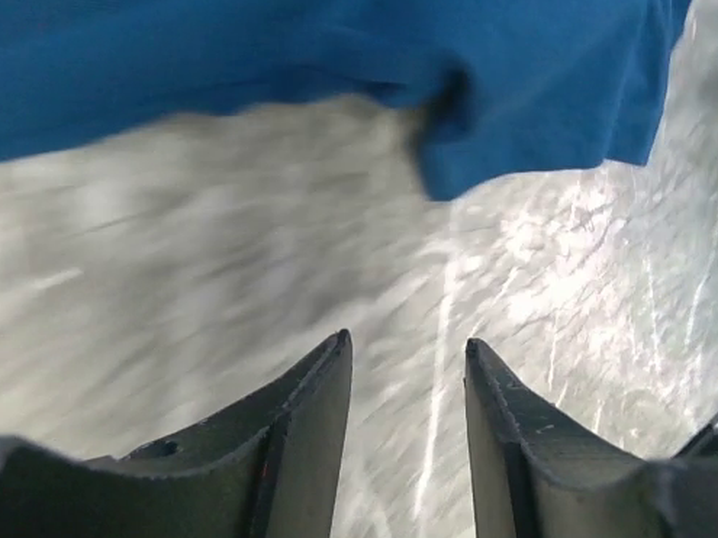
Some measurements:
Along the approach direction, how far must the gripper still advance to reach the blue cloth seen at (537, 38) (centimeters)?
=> 7.7 cm from the fingertips.
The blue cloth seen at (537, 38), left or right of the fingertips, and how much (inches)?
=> 1.4 in right or so.
